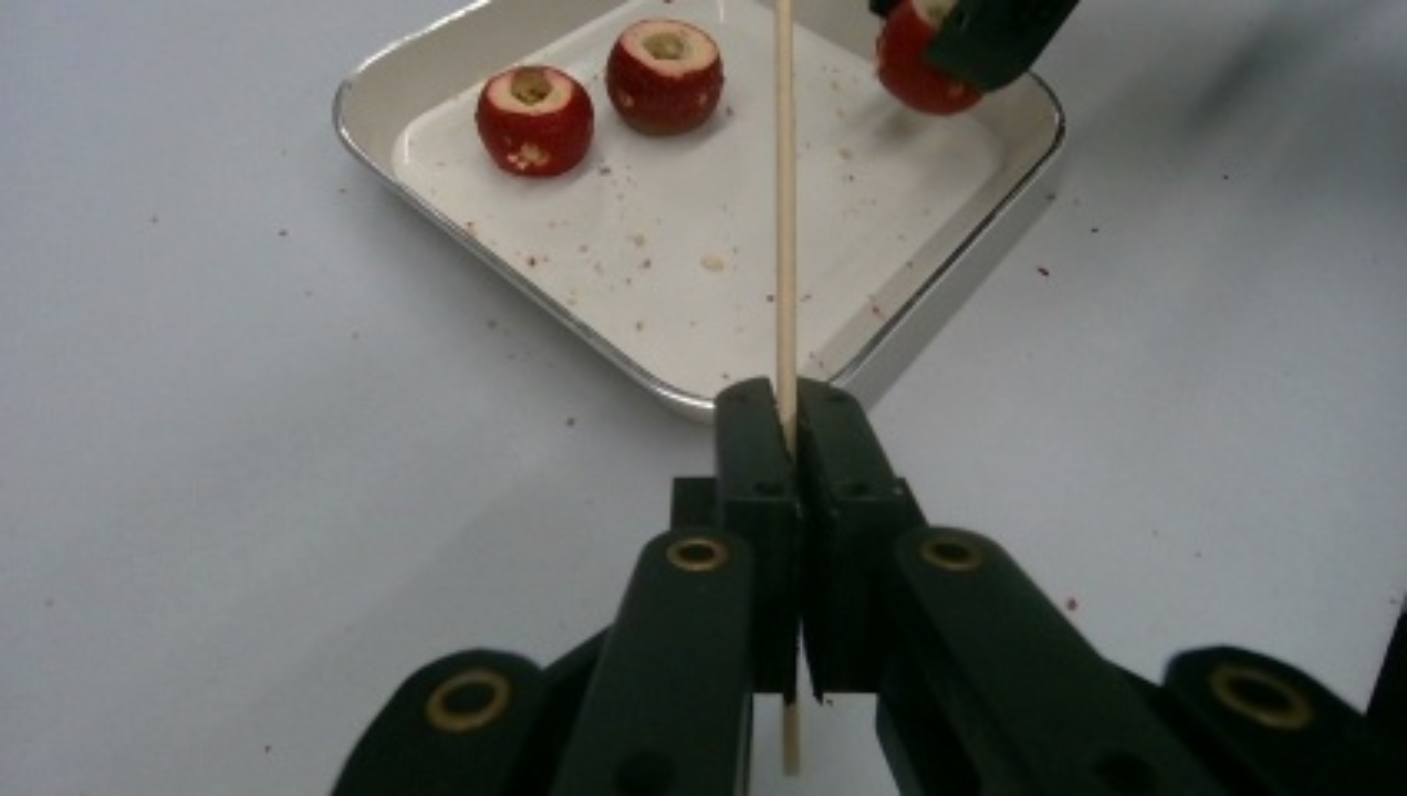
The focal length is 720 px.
Operator: gripper aperture needed for the fruit @ column 535, row 114? Tell me briefly.
Robot: Best guess: 0.029 meters.
Operator: Give the depth of the fruit @ column 535, row 114 relative to the camera. Tell me briefly.
Robot: 0.175 meters from the camera.
Operator: need distance the tray @ column 632, row 240 to the fruit @ column 535, row 114
Tell me briefly.
Robot: Roughly 0.038 meters.
